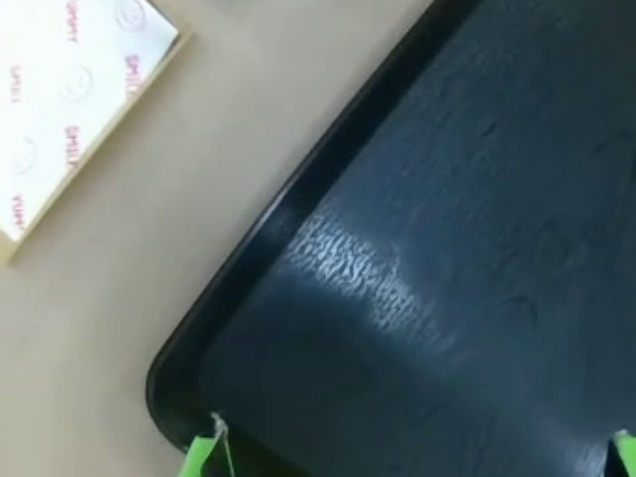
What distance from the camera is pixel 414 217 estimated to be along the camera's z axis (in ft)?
1.076

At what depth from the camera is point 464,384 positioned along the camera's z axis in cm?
33.5

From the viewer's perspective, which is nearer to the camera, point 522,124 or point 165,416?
point 165,416

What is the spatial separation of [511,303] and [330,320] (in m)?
0.093

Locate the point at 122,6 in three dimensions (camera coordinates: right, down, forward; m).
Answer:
(-0.096, -0.111, 0.307)

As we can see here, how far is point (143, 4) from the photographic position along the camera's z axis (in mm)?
305

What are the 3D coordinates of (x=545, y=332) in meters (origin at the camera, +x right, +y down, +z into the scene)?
(0.118, 0.049, 0.338)

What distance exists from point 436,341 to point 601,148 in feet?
0.443

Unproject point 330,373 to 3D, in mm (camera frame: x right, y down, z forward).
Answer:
(5, 66, 327)

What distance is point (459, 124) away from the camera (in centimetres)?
32.8

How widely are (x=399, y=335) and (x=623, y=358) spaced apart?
0.130 m

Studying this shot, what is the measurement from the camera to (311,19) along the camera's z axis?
0.325m

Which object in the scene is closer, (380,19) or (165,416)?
(165,416)

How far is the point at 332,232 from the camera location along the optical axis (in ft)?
1.064

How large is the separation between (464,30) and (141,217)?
0.184 meters

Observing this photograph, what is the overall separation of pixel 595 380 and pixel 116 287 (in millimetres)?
255

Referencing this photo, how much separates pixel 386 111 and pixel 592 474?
0.230m

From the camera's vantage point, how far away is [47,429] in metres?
0.321

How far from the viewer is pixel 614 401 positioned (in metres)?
0.344

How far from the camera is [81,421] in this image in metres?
0.323
